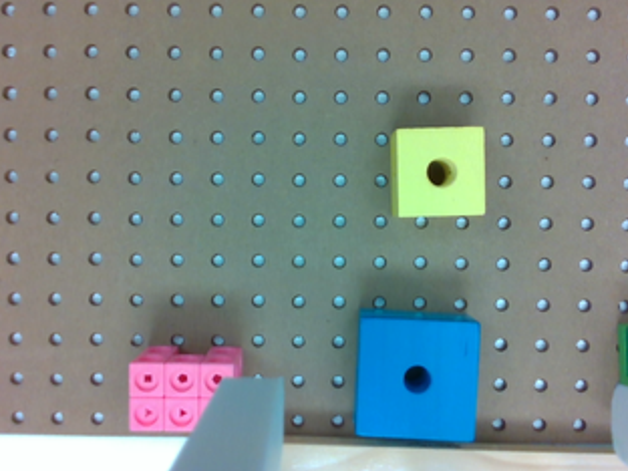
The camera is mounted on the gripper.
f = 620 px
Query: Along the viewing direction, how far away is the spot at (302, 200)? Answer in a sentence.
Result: The camera sees the spot at (302, 200) at a depth of 0.381 m.
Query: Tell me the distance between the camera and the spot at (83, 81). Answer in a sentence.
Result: The spot at (83, 81) appears at a camera distance of 0.378 m.
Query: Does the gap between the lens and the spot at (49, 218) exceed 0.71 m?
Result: No
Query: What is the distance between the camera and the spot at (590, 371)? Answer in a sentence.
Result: The photo places the spot at (590, 371) at a depth of 0.387 m.
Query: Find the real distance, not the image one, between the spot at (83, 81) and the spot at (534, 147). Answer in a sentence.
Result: The 3D distance between the spot at (83, 81) and the spot at (534, 147) comes to 0.277 m.
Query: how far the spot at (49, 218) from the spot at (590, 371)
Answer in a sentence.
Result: The real-world distance between the spot at (49, 218) and the spot at (590, 371) is approximately 0.348 m.
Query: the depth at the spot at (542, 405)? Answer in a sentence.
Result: The spot at (542, 405) sits 0.388 m from the camera.
